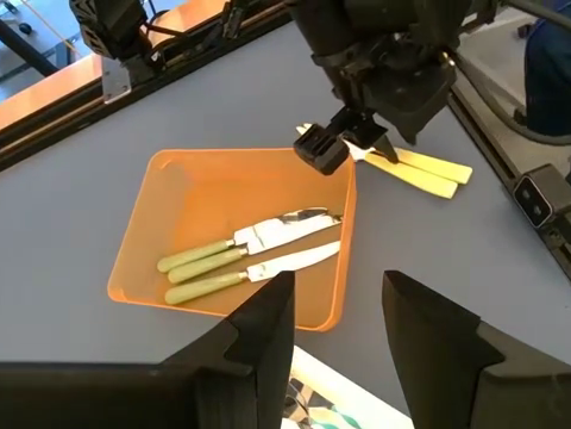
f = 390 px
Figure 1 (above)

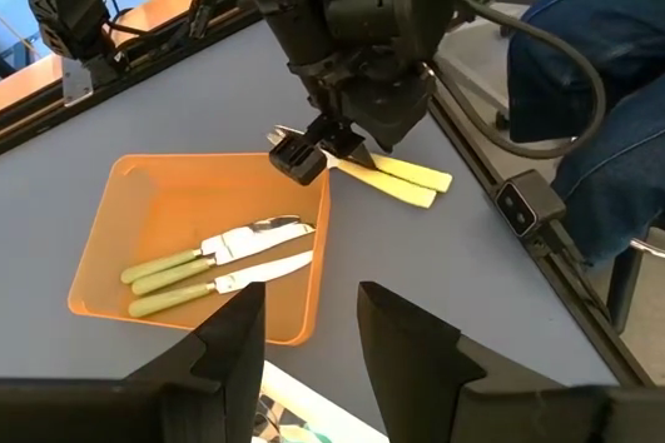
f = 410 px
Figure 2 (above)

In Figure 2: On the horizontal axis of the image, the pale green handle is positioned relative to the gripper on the left.
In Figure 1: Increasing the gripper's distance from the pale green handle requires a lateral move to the right.
